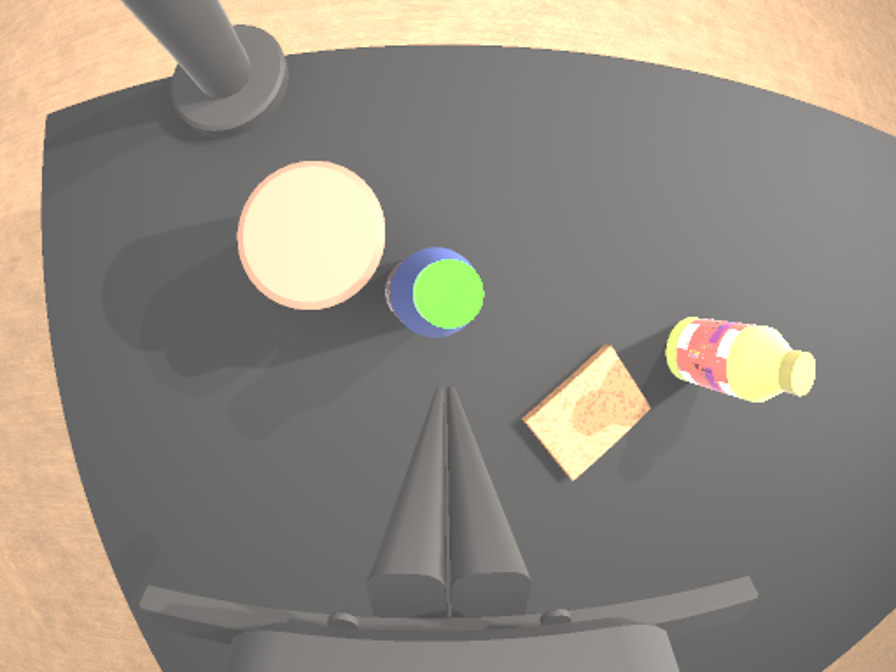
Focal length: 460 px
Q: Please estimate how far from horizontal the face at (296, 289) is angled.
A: 0°
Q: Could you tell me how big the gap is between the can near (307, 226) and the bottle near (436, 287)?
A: 1.0 cm
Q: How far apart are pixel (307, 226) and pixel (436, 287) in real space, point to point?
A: 7.0 cm
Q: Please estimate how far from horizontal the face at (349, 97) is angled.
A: 0°
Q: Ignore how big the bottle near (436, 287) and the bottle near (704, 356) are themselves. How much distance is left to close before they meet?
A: 19.6 cm
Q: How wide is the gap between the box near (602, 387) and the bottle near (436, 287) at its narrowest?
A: 10.4 cm
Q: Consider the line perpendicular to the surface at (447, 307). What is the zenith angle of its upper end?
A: 0°
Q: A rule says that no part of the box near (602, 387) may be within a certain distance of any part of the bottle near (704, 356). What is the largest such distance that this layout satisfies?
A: 3.9 cm
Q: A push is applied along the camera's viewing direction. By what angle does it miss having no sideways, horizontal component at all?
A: 11°
